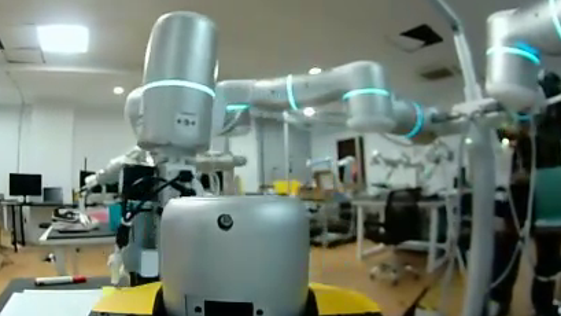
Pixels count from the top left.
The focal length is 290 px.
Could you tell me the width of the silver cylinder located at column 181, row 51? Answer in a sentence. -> A grasp on the silver cylinder located at column 181, row 51 requires a jaw opening of about 0.091 m.
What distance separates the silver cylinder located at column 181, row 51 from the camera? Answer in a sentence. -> In camera coordinates, the silver cylinder located at column 181, row 51 has a depth of 0.343 m.
